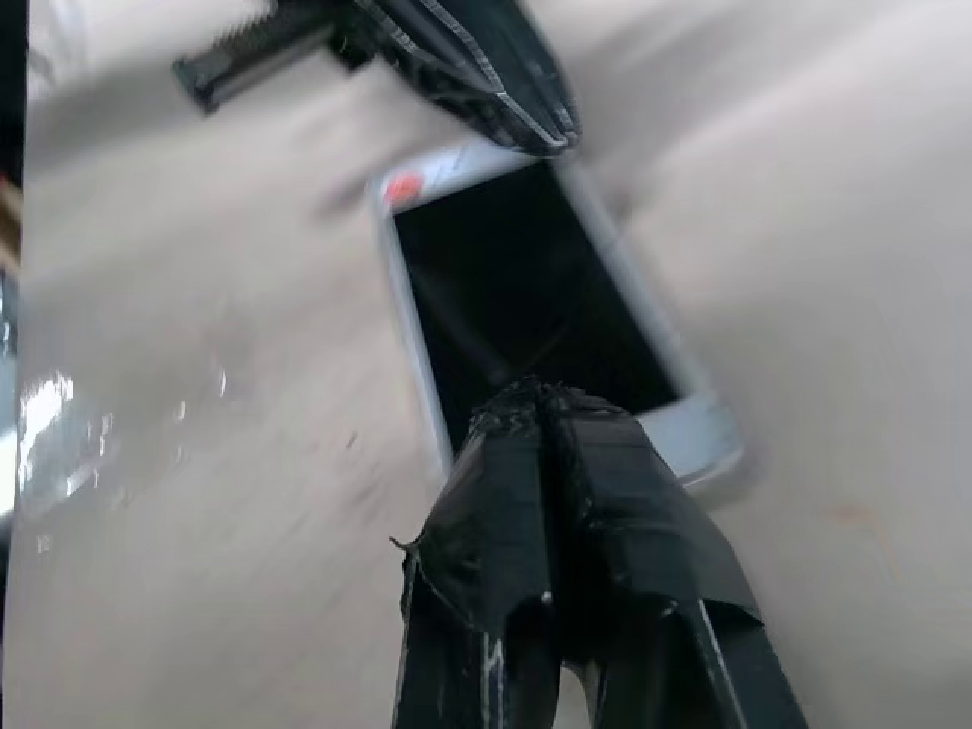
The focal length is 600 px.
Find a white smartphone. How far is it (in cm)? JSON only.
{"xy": [457, 220], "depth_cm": 16.4}
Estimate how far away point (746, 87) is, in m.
0.17
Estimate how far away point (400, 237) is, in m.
0.17
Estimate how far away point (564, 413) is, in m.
0.08
